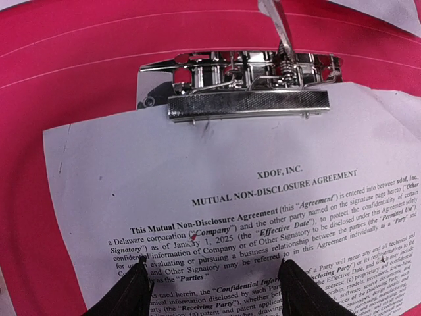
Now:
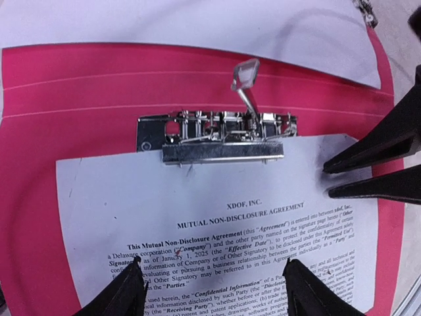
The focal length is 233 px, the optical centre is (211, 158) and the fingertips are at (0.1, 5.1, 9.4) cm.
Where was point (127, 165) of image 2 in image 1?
[125, 127]
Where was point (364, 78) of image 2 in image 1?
[405, 24]
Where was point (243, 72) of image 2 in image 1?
out of view
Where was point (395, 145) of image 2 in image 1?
out of view
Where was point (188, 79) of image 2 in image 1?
[202, 20]
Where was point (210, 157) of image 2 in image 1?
[232, 110]
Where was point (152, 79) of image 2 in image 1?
[157, 25]
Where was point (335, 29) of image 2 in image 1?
out of view
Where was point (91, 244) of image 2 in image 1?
[89, 227]
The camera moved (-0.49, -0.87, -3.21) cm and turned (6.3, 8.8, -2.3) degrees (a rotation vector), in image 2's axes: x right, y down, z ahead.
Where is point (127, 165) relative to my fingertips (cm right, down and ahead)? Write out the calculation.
Same point in image 1: (125, 127)
Lens distortion: small
With the camera's turn undone = (125, 127) rotated by (-6.3, -8.8, 2.3) degrees = (84, 147)
Disparity in x = 84 - 127 = -43 px
Pixels from centre = 84 - 211 = -127 px
Depth = (focal length * move right - pixels from centre * move ahead) / disparity = (233 * (-0.49) - (-127) * (-3.21)) / (-43) = (-114.17 - 407.67) / (-43) = -521.84 / (-43) = 12.1 cm
Right of the camera ~ -4.6 cm
Down from the camera ~ 0.4 cm
Offset = (right, down, depth) - fingertips = (-4.6, 0.4, 12.1) - (0.1, 5.1, 9.4) = (-4.7, -4.7, 2.7) cm
Between the fingers? no
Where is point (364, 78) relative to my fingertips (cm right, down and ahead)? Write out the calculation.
Same point in image 1: (405, 24)
Lens distortion: too large to triangulate
Estimated depth ~ 14.4 cm
Right of the camera ~ 11.7 cm
Down from the camera ~ -6.2 cm
Offset = (right, down, depth) - fingertips = (11.7, -6.2, 14.4) - (0.1, 5.1, 9.4) = (11.6, -11.3, 5.0) cm
Between the fingers? no
